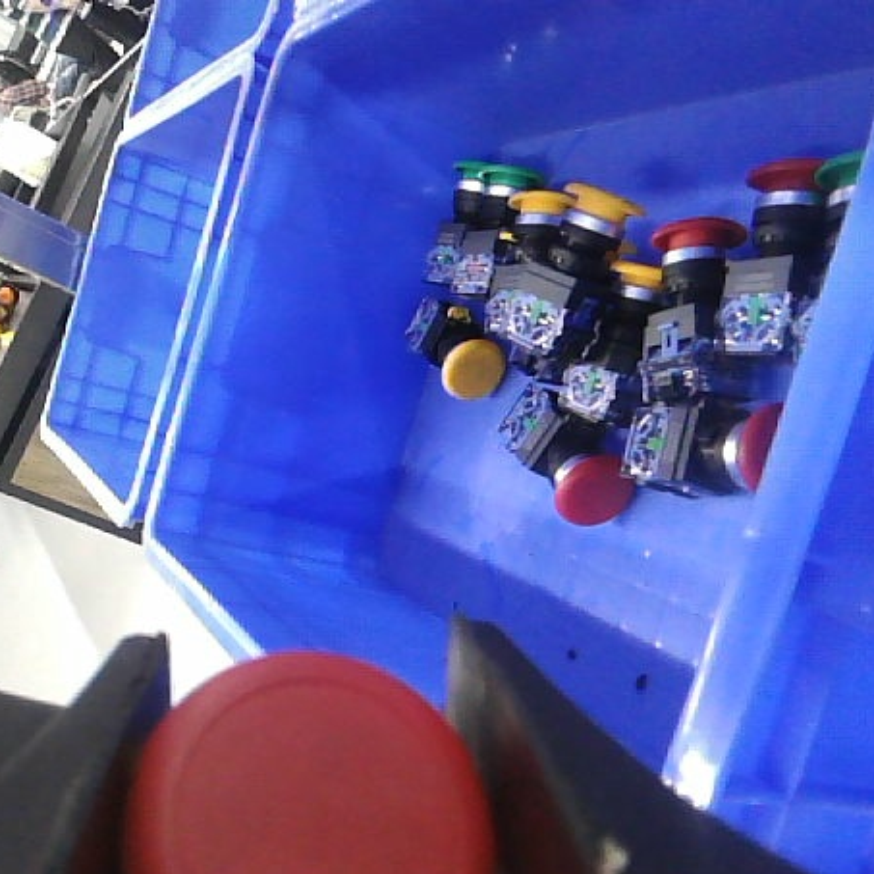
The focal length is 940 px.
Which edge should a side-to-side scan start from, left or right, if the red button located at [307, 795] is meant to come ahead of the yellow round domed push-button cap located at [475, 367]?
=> left
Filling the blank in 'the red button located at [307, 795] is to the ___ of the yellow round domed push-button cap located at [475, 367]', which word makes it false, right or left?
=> right
